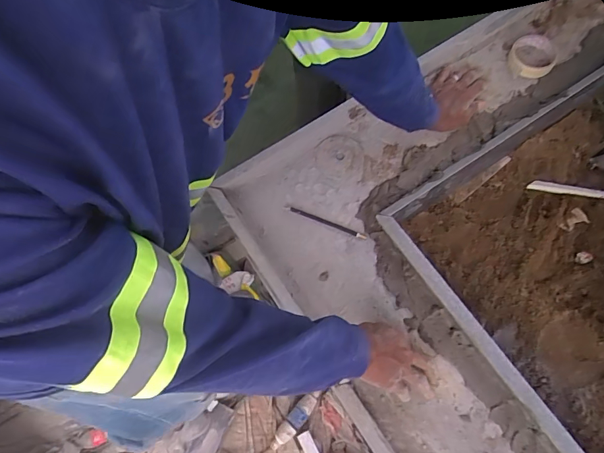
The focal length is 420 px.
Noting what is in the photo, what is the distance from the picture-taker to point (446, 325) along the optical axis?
644 millimetres

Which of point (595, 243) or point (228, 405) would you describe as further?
point (228, 405)

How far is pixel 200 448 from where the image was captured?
4.179 feet

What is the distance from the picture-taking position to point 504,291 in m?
0.706

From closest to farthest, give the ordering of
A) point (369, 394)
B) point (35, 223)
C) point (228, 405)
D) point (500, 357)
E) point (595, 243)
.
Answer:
point (35, 223) < point (500, 357) < point (369, 394) < point (595, 243) < point (228, 405)

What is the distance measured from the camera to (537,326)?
67.7cm

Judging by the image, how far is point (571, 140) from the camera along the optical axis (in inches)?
30.34

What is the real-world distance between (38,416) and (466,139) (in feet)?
4.807

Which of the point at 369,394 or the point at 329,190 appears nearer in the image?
the point at 369,394

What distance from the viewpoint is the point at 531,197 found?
2.468 feet

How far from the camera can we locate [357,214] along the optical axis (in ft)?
2.355

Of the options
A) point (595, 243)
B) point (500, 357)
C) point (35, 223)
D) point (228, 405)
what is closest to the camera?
point (35, 223)

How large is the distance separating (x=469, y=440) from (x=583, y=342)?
10.48 inches

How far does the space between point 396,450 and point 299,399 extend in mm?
714

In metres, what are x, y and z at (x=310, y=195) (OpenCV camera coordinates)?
(0.015, -0.054, 0.737)

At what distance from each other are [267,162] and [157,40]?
53.1 cm

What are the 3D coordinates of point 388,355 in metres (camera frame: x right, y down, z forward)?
(0.116, 0.174, 0.566)

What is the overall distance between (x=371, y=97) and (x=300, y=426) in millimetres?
1027

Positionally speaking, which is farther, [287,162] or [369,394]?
[287,162]

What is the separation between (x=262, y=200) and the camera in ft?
2.399

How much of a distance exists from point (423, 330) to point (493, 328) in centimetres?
15.7

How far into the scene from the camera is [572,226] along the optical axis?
2.367ft

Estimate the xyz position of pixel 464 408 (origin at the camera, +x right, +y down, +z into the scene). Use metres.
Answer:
(0.238, 0.267, 0.616)
